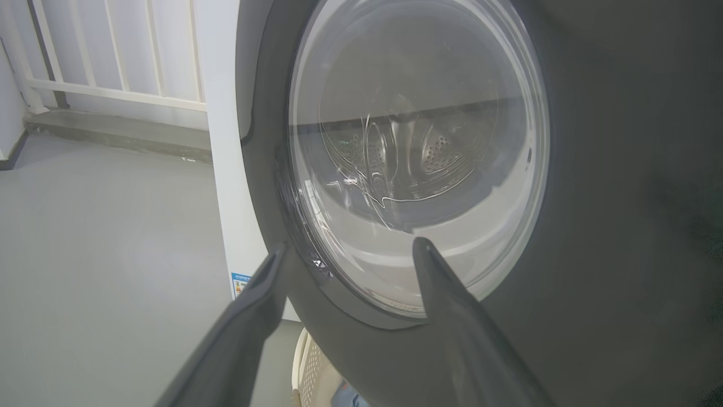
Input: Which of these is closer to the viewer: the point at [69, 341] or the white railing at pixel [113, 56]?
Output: point at [69, 341]
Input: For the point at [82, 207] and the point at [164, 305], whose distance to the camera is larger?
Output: point at [82, 207]
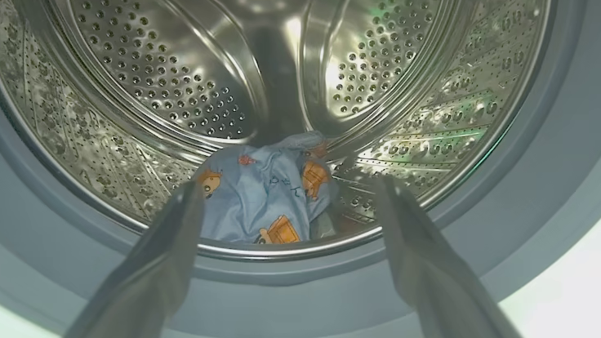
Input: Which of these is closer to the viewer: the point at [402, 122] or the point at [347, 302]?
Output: point at [347, 302]
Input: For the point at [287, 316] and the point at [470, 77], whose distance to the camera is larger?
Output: point at [470, 77]
